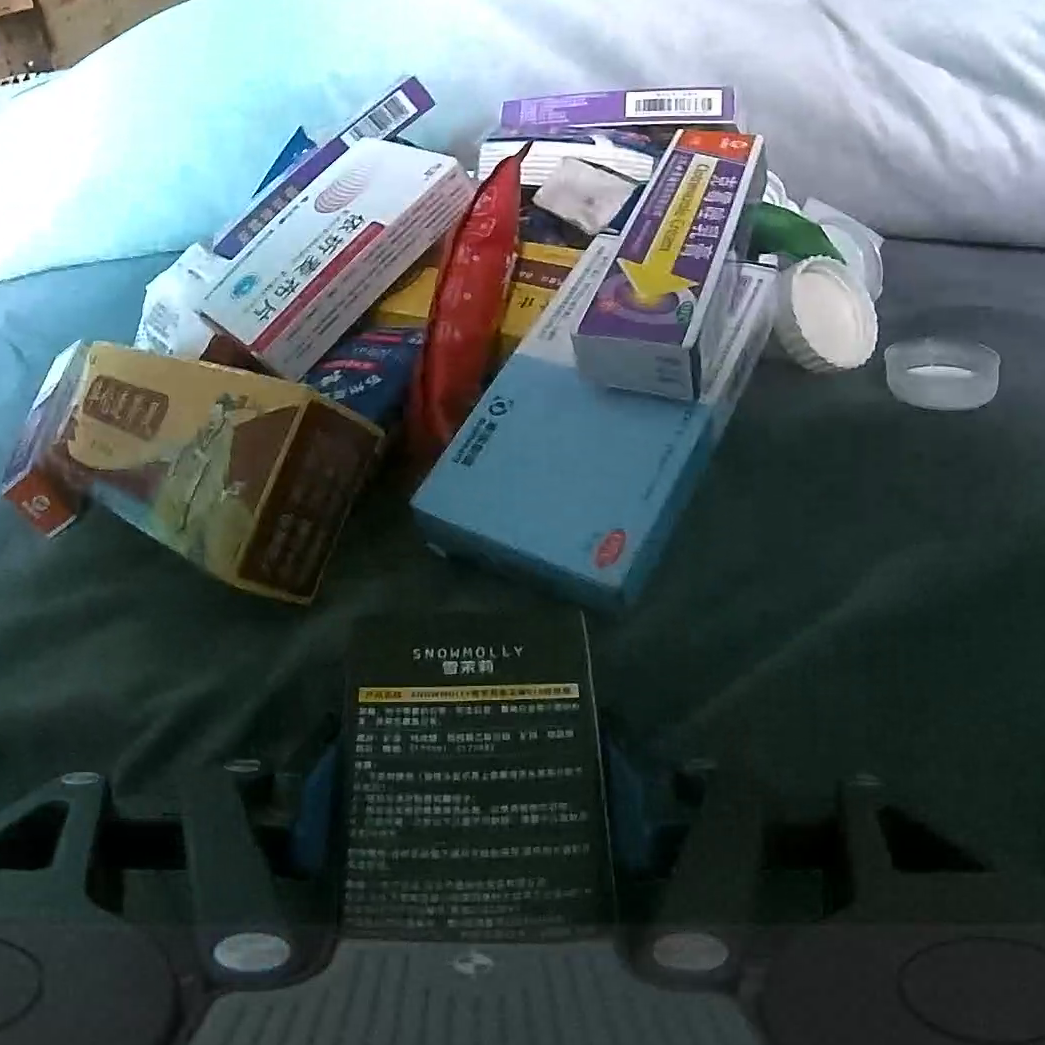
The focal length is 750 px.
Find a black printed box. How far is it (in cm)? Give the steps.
Pixel: (474, 782)
Edges: (341, 782), (602, 769)
Apparent size = √((602 - 341)² + (782 - 769)²) = 261 px
True size ≈ 3.7 cm
Distance from the camera = focal length · true size / apparent size = 750 · 3.7 / 261 = 10.6 cm
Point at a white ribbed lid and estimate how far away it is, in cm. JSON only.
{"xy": [828, 309], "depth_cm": 20.7}
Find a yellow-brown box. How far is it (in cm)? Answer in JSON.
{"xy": [227, 470], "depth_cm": 17.6}
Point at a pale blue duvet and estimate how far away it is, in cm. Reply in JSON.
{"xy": [767, 62], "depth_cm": 26.1}
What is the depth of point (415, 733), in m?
0.10
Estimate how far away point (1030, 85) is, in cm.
19.6
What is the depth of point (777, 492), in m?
0.18
